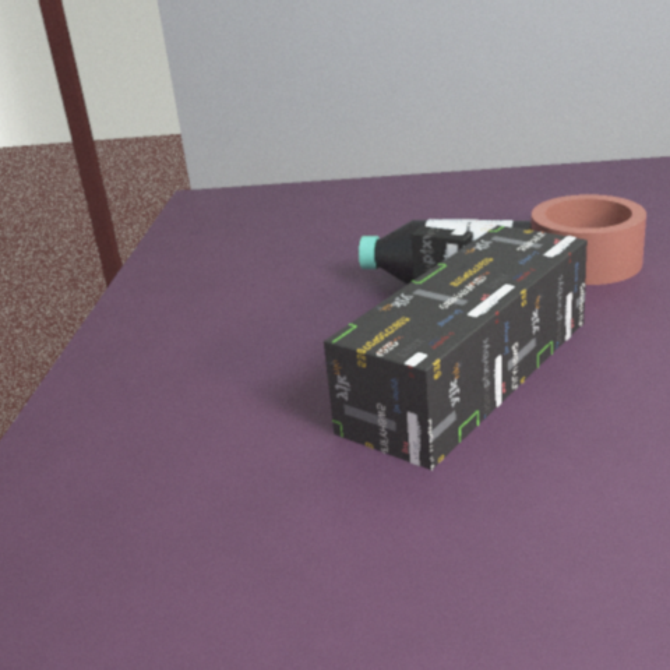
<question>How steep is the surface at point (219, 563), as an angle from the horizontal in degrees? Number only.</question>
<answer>0</answer>
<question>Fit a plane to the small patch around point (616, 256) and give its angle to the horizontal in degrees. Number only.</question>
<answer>90</answer>
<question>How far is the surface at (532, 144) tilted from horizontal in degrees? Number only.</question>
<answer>90</answer>
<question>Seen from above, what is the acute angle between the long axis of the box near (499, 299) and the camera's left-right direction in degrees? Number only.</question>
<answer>52</answer>
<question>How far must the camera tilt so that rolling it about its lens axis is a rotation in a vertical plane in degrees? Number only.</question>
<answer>27</answer>
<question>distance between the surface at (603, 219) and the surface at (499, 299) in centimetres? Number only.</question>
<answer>28.1</answer>
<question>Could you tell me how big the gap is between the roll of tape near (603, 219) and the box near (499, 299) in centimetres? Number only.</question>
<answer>6.5</answer>
